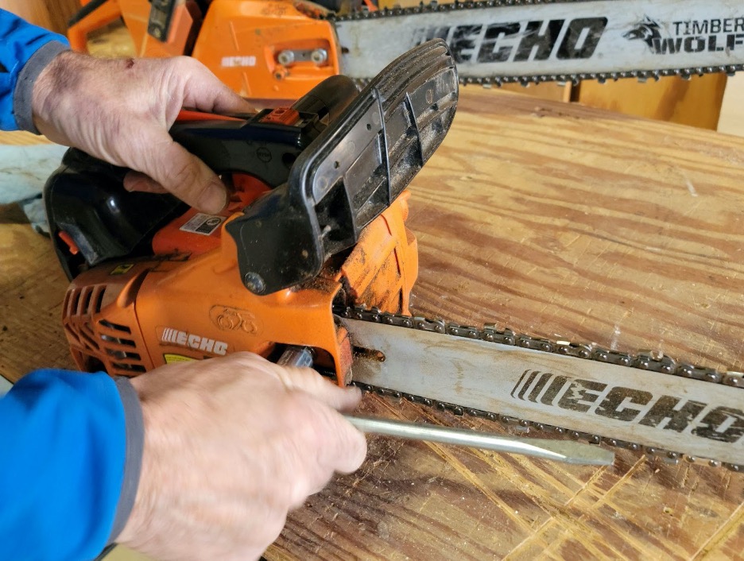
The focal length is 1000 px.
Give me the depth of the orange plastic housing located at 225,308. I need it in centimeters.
57.0
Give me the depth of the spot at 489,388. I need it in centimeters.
58.3
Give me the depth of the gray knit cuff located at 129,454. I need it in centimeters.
45.7
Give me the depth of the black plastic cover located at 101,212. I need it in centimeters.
62.9
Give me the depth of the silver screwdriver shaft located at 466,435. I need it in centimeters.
55.5
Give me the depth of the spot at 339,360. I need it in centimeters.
57.0
